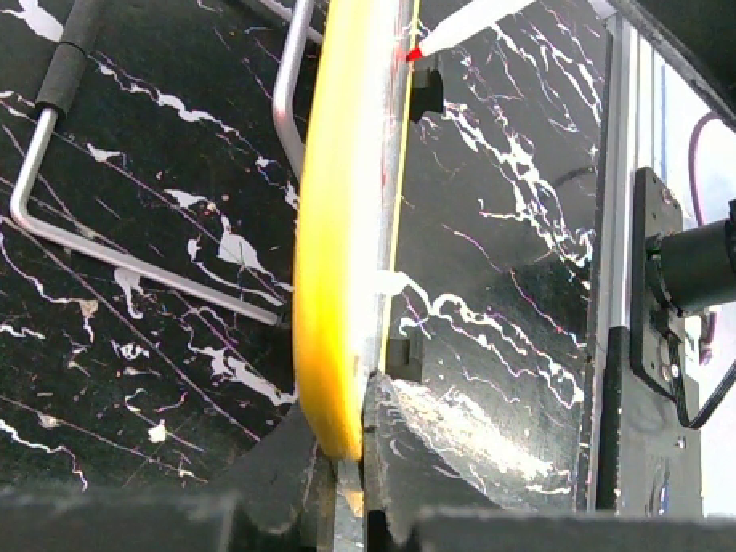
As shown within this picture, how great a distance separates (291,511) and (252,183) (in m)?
0.209

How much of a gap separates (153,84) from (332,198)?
206mm

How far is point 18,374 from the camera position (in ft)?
0.619

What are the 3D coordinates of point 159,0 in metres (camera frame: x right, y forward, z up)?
(-0.087, 0.263, 0.114)

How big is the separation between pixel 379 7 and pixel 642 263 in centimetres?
45.6

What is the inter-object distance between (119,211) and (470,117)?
0.244 m

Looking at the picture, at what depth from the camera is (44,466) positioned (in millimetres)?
186

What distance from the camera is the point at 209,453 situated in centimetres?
22.3

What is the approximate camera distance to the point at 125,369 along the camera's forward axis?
21.2 cm

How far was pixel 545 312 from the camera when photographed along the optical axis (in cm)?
39.8

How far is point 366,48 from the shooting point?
79mm

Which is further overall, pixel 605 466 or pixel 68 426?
pixel 605 466

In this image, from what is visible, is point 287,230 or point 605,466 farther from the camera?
point 605,466

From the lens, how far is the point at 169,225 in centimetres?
23.8

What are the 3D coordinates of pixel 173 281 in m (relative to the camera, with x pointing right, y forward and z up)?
(-0.073, 0.233, -0.002)

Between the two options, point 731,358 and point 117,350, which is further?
point 731,358

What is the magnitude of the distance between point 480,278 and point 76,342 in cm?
22.7

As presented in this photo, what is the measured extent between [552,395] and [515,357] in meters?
0.040

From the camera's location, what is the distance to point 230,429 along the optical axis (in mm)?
231

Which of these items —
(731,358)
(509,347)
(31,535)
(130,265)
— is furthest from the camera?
(731,358)

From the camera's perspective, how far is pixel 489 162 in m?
0.400

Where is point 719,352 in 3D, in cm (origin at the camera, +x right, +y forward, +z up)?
(32.0, 57.0, -7.0)

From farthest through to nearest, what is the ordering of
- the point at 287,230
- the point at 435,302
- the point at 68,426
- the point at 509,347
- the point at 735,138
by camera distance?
the point at 735,138
the point at 509,347
the point at 435,302
the point at 287,230
the point at 68,426
